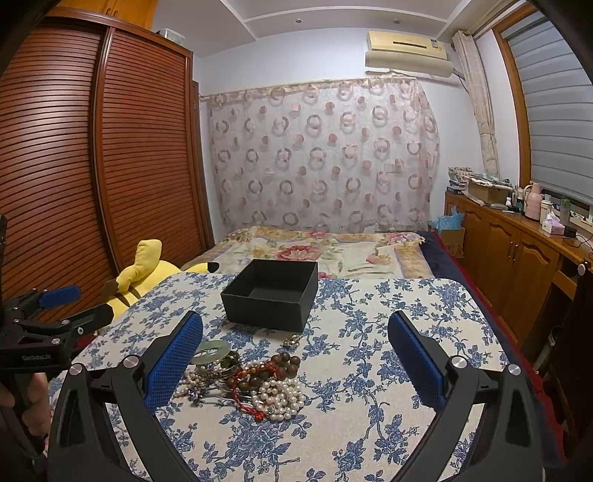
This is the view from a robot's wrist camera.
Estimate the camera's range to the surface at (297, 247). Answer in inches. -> 55.6 in
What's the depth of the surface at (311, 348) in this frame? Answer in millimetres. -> 293 mm
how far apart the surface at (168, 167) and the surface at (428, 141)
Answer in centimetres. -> 215.5 cm
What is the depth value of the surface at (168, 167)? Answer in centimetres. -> 108.8 cm
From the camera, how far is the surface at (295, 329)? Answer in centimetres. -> 32.2 cm
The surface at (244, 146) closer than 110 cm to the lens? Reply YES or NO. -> NO
